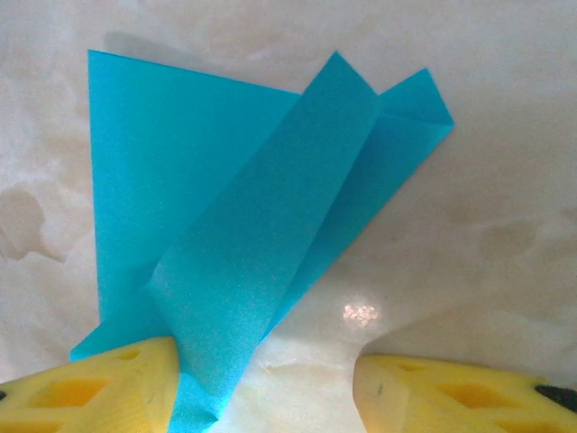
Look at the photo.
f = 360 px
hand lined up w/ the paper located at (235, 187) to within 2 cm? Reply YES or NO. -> NO
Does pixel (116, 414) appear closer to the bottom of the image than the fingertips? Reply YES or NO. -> YES
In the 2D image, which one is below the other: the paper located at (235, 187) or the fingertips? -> the fingertips
